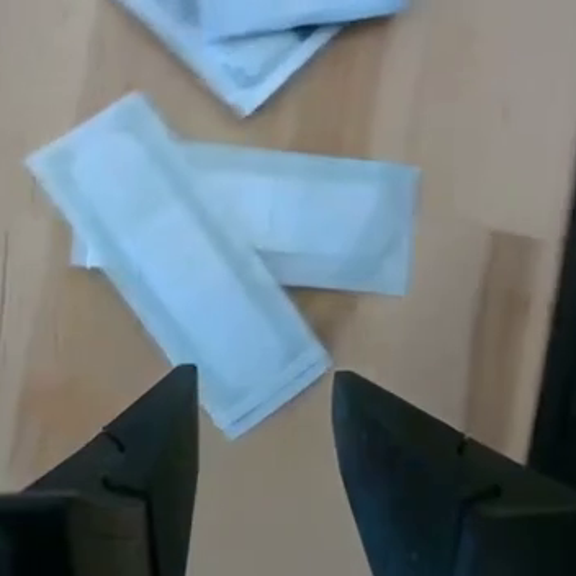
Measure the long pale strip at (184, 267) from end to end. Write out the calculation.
Physical span ≈ 8.8 cm
Edge pixels: (82, 126), (282, 403)
Apparent span = √((282 − 82)² + (403 − 126)²) = 342 px
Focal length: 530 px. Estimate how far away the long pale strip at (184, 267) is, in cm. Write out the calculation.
Distance from the camera = focal length × physical span ÷ apparent span = 530 × 8.8 ÷ 342 = 13.6 cm
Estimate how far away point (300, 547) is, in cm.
14.1
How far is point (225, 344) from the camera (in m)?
0.14
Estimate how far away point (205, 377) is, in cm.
13.7
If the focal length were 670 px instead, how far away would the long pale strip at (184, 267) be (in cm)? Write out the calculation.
Distance from the camera = focal length × physical span ÷ apparent span = 670 × 8.8 ÷ 342 = 17.2 cm
